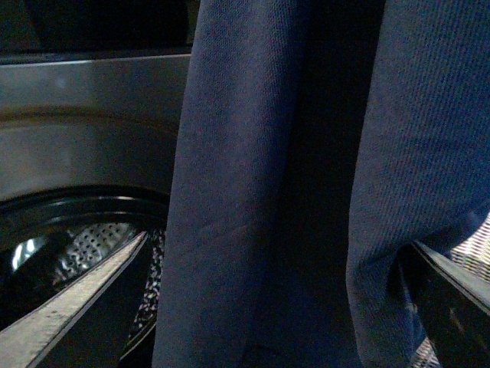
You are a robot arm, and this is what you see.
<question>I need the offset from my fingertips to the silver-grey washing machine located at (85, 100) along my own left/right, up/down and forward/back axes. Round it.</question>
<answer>13 cm to the left, then 1 cm up, then 16 cm forward</answer>
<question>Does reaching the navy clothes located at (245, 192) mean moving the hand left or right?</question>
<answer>left</answer>
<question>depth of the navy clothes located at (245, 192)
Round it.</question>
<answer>approx. 12 cm</answer>
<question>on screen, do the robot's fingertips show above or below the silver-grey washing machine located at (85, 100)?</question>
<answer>below</answer>
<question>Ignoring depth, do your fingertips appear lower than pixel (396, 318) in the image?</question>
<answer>no</answer>
